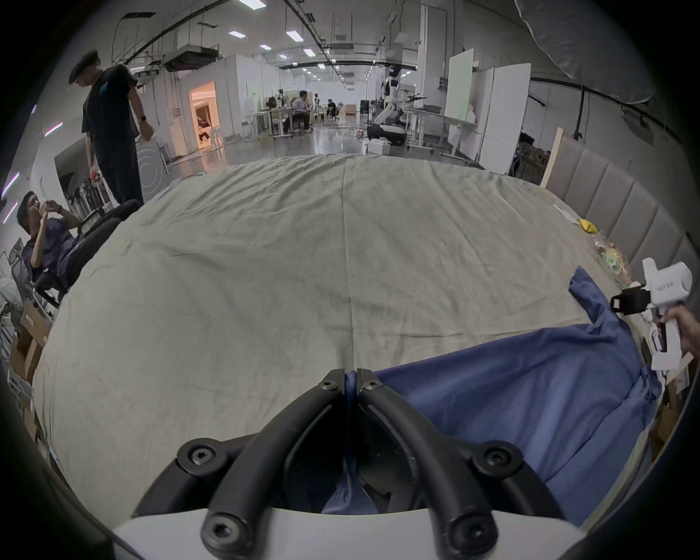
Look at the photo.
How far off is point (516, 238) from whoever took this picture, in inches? ~13.5 in.
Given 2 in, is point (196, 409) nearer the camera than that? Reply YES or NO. NO.
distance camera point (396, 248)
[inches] ~11.8 in.
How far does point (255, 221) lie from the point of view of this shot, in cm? ~35.5 cm.
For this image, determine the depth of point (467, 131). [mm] ~2719 mm.
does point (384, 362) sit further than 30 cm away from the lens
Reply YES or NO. NO.
